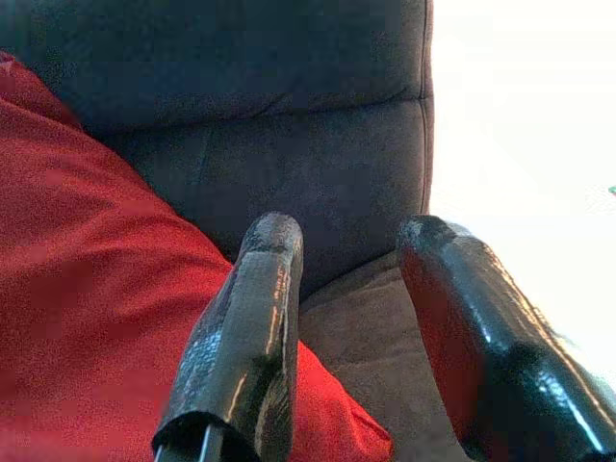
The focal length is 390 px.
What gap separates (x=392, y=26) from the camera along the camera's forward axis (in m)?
0.42

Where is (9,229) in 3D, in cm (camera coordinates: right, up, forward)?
(-31.9, -0.3, 41.1)

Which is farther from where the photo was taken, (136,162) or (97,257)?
(136,162)

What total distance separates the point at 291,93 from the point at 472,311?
16.56 inches

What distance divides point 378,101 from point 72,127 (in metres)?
0.37

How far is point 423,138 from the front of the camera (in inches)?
18.90

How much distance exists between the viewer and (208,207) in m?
0.48

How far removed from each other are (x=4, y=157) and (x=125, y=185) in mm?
133

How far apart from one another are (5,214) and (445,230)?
0.48 metres

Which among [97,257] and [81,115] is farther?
[81,115]

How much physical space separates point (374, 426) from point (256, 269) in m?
0.27

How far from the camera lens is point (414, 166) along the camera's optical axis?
475 millimetres

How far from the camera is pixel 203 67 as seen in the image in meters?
0.44

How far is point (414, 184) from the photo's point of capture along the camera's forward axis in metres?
0.48

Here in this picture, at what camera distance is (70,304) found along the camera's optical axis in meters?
0.38

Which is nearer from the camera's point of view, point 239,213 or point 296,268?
point 296,268

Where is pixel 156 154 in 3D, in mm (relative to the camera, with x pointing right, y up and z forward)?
(-192, 92, 489)

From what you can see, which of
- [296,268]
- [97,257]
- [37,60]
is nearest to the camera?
[296,268]

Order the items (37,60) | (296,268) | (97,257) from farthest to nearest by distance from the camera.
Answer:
(37,60)
(97,257)
(296,268)

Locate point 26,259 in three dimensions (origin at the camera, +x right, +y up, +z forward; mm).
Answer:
(-290, -34, 396)

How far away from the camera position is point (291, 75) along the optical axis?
1.428 feet

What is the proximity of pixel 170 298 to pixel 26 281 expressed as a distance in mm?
162

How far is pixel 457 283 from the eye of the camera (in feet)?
0.22
